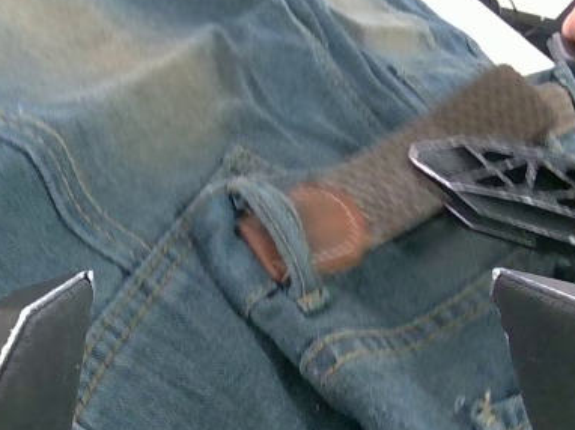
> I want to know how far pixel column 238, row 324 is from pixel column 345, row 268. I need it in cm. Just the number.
4.8
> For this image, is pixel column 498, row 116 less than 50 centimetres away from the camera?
yes
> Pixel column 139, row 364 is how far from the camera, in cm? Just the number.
15.1
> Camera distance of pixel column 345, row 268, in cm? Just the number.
20.2
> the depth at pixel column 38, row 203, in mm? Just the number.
167
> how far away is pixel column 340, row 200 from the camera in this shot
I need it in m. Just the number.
0.212
